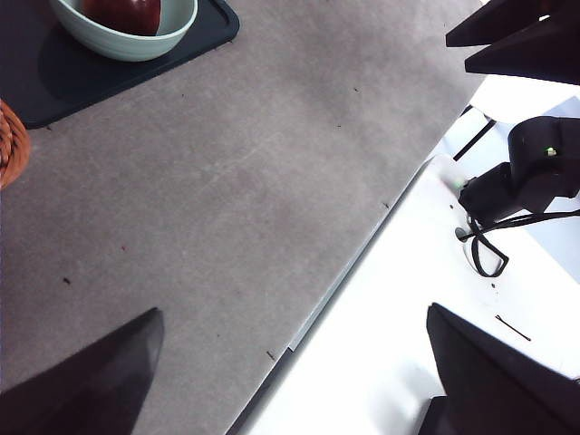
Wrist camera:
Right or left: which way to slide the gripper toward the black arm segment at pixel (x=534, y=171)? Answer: Right, I think.
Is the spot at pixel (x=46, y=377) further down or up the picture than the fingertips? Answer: In the picture, the spot at pixel (x=46, y=377) appears further down.
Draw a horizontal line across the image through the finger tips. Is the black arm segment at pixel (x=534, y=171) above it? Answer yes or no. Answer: Yes.
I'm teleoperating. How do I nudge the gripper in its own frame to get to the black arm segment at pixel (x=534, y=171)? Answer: You'd move 23.9 cm to the right, 3.1 cm down and 30.4 cm forward.
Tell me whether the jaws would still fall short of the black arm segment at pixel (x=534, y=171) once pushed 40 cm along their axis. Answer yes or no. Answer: No.
